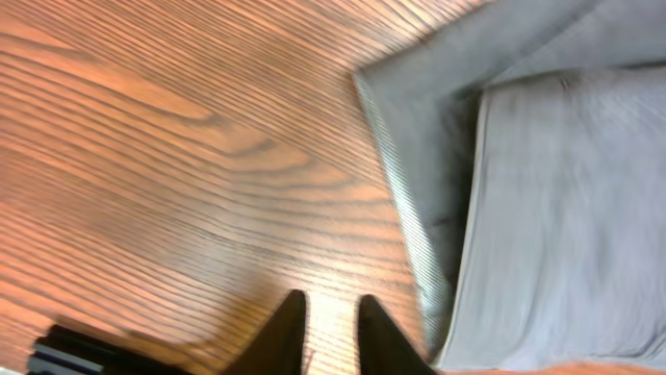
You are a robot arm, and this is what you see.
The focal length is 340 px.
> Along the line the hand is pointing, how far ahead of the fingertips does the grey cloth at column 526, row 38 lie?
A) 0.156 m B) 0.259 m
A)
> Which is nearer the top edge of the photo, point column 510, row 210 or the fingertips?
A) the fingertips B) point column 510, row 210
B)
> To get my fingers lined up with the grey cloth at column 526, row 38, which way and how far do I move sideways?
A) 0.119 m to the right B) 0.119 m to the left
A)
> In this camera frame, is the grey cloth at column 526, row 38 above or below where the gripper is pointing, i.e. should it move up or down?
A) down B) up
B)
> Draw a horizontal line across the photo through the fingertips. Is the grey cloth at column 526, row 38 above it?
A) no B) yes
B)
